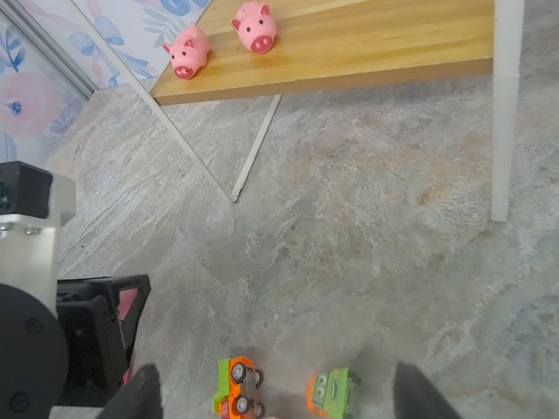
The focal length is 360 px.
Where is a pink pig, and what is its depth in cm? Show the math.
Pixel: (253, 24)
Opposite edges: (243, 3), (269, 49)
Span in pixels = √((269 − 243)² + (49 − 3)²) = 53 px
Physical span ≈ 4.3 cm
Distance from the camera = focal length × physical span / span in pixels = 360 × 4.3 / 53 = 29.2 cm
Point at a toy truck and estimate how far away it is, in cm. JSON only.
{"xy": [238, 407], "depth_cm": 27.7}
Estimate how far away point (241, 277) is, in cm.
37.8
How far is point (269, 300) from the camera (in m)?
0.350
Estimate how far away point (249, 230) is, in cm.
41.1
